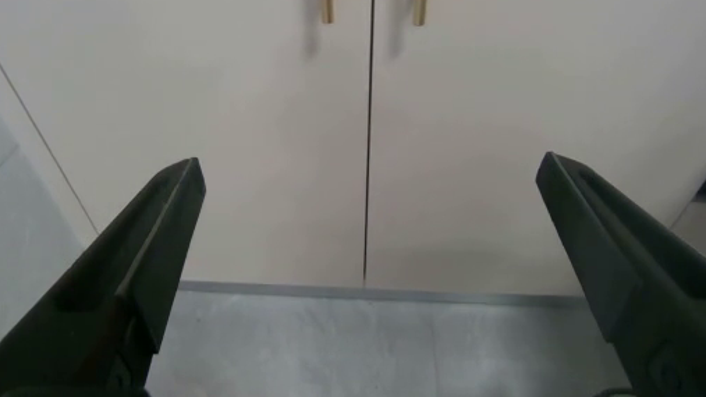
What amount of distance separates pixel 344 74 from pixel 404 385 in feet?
1.579

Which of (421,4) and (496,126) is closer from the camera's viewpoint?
(421,4)

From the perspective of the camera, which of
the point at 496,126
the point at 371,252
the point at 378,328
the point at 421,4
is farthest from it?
the point at 378,328

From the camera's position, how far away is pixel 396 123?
468 millimetres

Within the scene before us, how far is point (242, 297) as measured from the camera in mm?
772

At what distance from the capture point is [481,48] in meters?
0.409

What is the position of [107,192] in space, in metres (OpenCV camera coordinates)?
(-0.308, -0.007, 0.559)

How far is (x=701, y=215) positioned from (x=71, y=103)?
727 millimetres

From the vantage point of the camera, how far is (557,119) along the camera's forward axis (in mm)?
456

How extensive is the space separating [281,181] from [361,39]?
0.196 m

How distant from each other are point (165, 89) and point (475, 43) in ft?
1.004

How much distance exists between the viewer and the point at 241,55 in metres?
0.423

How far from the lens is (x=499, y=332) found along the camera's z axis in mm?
739

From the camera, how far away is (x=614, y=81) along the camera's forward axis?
1.397 ft

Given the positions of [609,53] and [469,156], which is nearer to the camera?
[609,53]

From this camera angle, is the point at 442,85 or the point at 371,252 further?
the point at 371,252

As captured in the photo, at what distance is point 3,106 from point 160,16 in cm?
22.9

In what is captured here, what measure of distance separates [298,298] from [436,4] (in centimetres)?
53.8

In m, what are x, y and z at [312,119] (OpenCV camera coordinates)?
(-0.042, -0.083, 0.469)

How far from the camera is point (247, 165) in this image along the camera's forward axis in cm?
51.6

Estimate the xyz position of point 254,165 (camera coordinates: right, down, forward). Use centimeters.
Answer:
(-11.3, -3.9, 51.5)

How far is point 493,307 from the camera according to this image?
77.2 centimetres

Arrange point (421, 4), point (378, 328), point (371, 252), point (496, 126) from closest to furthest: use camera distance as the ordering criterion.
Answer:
point (421, 4)
point (496, 126)
point (371, 252)
point (378, 328)
